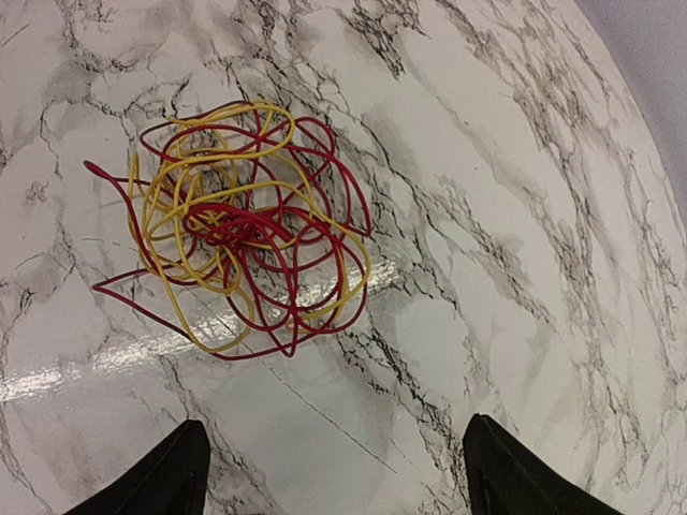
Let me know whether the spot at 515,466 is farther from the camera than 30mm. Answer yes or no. yes
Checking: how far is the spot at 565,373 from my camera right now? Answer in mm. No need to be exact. Approximately 215mm.
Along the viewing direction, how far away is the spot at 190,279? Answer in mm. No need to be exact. The camera is 176mm from the spot at 190,279.
